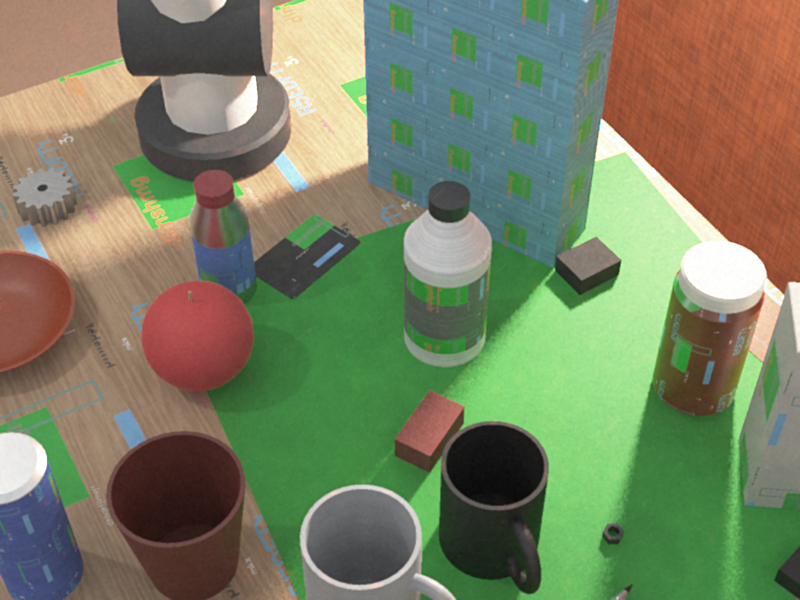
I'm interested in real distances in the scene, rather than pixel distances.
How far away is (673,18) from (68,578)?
91.7cm

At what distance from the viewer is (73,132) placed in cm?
121.0

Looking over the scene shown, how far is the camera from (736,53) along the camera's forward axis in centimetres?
136.6

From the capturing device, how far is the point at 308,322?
3.452 feet

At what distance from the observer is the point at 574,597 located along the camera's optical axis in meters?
0.886

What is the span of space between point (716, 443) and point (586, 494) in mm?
110

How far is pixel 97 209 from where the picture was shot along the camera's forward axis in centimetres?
114.1

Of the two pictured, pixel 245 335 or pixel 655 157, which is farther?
pixel 655 157

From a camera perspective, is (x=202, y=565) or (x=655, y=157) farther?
(x=655, y=157)

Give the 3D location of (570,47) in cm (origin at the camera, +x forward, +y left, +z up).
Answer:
(92.7, -12.1, 17.9)

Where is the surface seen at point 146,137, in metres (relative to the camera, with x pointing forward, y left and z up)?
(1.155, 0.224, 0.144)

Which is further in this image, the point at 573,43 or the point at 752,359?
the point at 752,359

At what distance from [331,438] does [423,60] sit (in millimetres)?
302

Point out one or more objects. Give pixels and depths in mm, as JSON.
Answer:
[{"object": "block", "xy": [588, 265], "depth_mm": 1068}, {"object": "bottle", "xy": [222, 235], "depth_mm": 1002}]

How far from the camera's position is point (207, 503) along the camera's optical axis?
2.971 feet

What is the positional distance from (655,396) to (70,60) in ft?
5.750

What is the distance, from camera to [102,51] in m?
2.478

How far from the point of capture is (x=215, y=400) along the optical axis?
100.0cm
